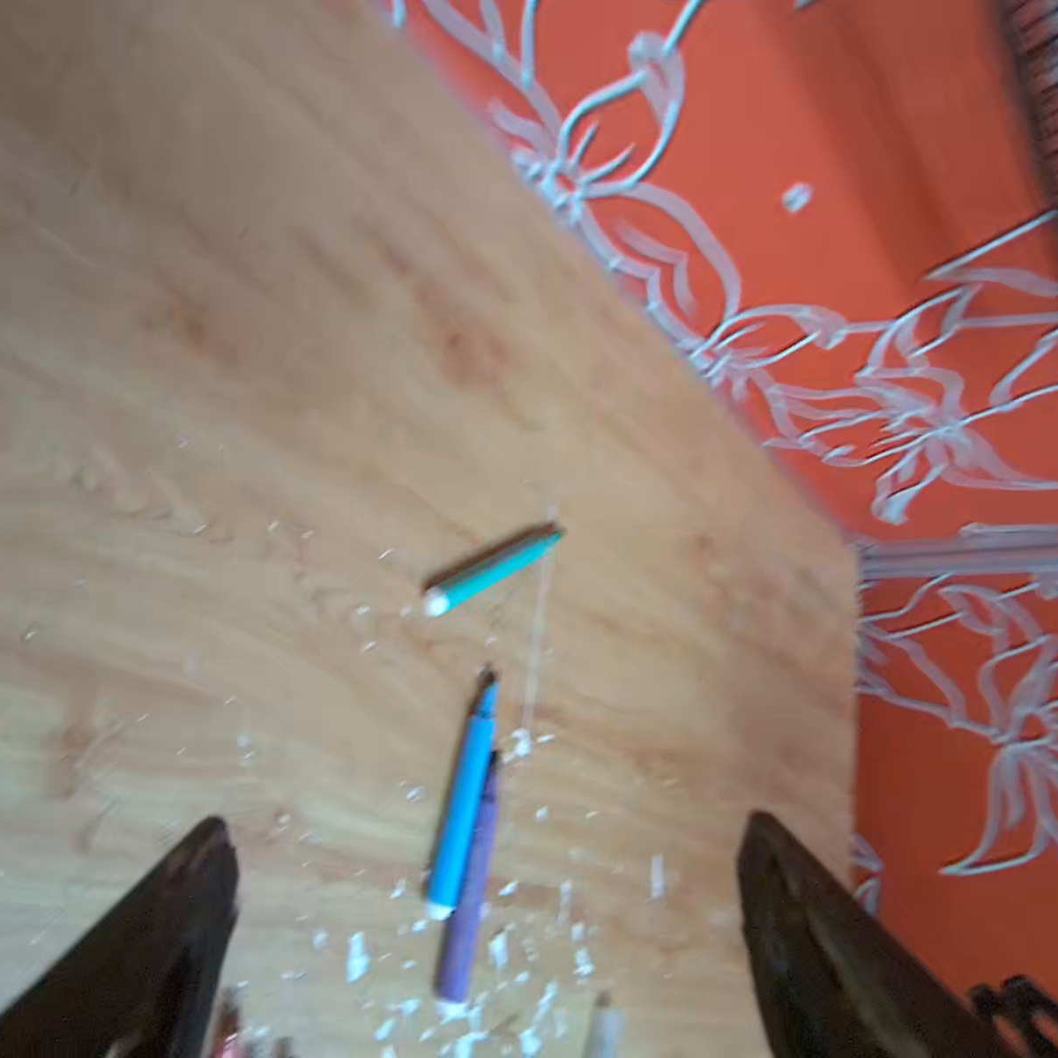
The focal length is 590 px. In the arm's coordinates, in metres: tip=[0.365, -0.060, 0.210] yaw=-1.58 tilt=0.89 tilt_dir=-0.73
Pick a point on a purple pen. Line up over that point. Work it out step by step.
Purple pen: at (465, 923)
Going straight down, the gripper lands at: (162, 702)
Error right in the image ≈ 0.156 m
Error up in the image ≈ -0.122 m
Image right, in the arm's axes = (cos(yaw), sin(yaw)) = (cos(-1.58), sin(-1.58)) = (-0.009, -1.000)
Image up, in the arm's axes = (-sin(yaw), cos(yaw)) = (1.000, -0.009)
Move = error right × image right + error up × image up = 0.156 × (-0.009, -1.000) + (-0.122) × (1.000, -0.009) = (-0.123, -0.155) m
Goal = tip + move = (0.365, -0.060) + (-0.123, -0.155) = (0.242, -0.215) m
Length of the move = √((-0.123)² + (-0.155)²) = 0.198 m
Lined up already (within 0.02 m)? 0.198 ≥ 0.02, so no
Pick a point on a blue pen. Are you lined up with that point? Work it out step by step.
Blue pen: at (477, 740)
Going straight down, the gripper lands at: (162, 702)
Error right in the image ≈ 0.169 m
Error up in the image ≈ -0.034 m
Image right, in the arm's axes = (cos(yaw), sin(yaw)) = (cos(-1.58), sin(-1.58)) = (-0.009, -1.000)
Image up, in the arm's axes = (-sin(yaw), cos(yaw)) = (1.000, -0.009)
Move = error right × image right + error up × image up = 0.169 × (-0.009, -1.000) + (-0.034) × (1.000, -0.009) = (-0.036, -0.169) m
Goal = tip + move = (0.365, -0.060) + (-0.036, -0.169) = (0.329, -0.229) m
Length of the move = √((-0.036)² + (-0.169)²) = 0.173 m
Lined up (within 0.02 m)? 0.173 ≥ 0.02, so no
